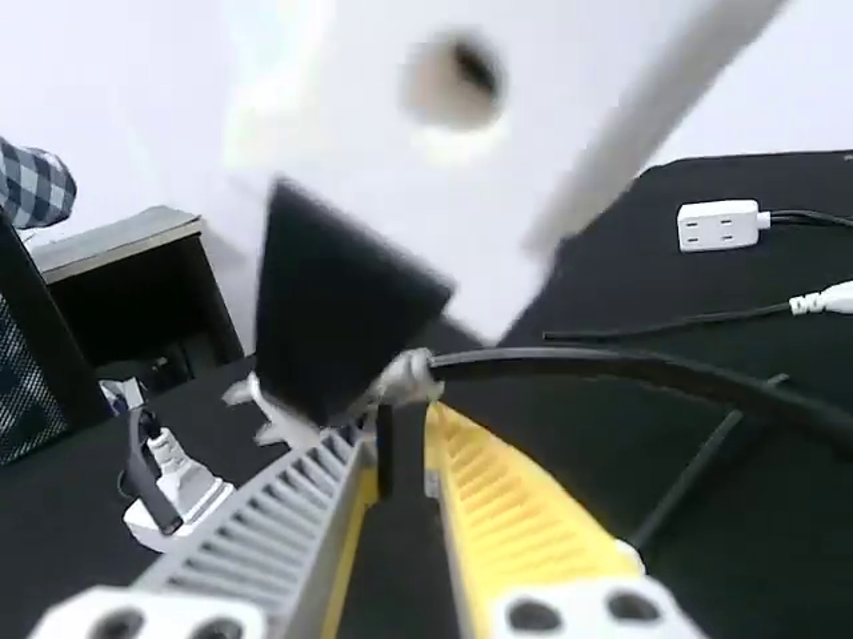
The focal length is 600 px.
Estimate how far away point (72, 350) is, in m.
0.543
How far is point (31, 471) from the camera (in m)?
0.359
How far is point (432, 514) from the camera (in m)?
0.253
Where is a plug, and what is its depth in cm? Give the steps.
Location: (721, 225)
Edges: (677, 228), (769, 222)
Size in the image = sqrt((769 - 677)^2 + (228 - 222)^2) = 92 px
True size: about 6.3 cm
Depth = focal length * true size / size in the image = 600 * 6.3 / 92 = 41.1 cm
